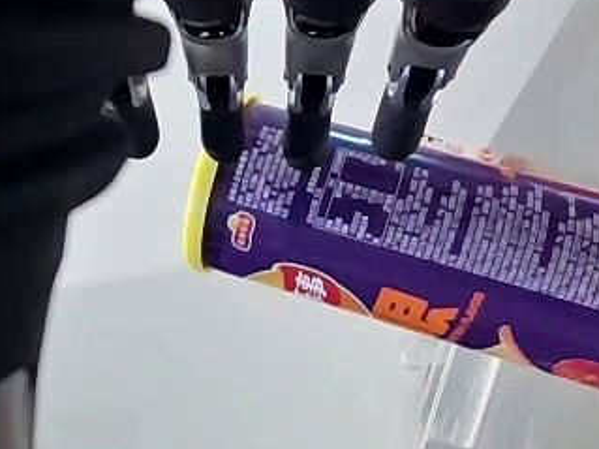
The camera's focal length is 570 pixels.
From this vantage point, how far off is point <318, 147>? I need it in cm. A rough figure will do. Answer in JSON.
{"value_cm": 16}
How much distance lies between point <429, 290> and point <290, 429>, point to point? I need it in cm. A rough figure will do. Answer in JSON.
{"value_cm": 53}
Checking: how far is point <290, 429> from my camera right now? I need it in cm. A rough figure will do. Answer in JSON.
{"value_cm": 65}
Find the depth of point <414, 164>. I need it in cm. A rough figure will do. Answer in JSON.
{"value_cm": 18}
